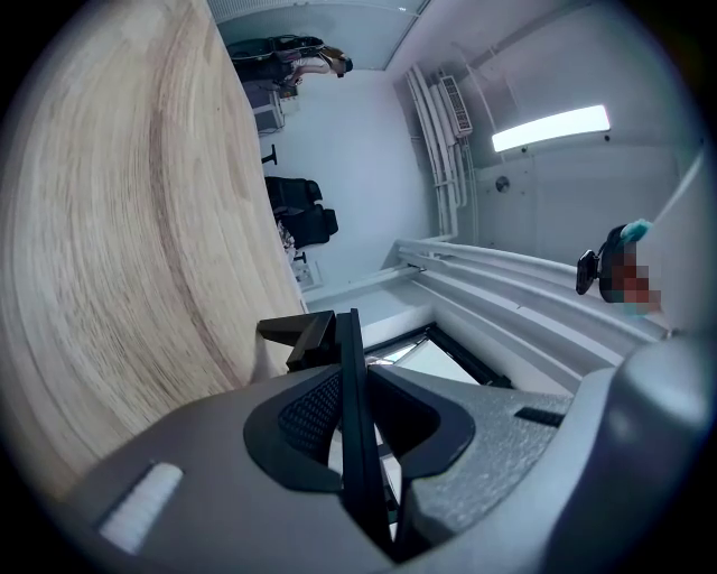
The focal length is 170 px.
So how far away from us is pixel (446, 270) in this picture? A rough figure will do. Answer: Somewhere near 161 cm.
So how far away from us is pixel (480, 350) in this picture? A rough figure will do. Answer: Somewhere near 115 cm.
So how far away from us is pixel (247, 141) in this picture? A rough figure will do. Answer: Somewhere near 28 cm.
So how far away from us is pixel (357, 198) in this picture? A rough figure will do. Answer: Somewhere near 222 cm.
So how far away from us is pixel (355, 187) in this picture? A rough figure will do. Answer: Somewhere near 216 cm.
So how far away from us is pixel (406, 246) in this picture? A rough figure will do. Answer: Somewhere near 235 cm.
